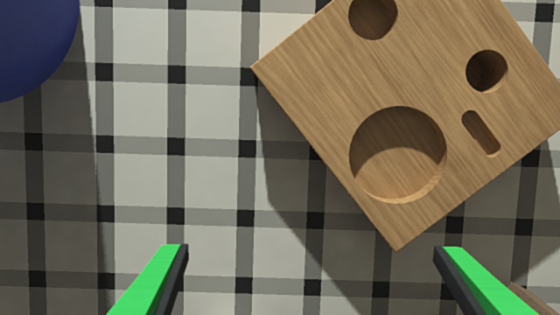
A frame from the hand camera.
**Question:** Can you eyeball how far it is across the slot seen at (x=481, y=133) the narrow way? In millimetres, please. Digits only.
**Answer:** 8

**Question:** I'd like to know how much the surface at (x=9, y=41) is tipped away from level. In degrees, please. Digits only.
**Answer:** 86

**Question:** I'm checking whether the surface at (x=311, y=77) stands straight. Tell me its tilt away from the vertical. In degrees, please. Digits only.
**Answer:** 90

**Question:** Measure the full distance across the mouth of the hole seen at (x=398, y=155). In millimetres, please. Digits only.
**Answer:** 47

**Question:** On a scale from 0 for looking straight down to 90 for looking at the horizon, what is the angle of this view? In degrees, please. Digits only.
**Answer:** 7

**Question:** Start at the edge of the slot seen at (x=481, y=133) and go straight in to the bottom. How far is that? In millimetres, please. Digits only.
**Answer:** 7

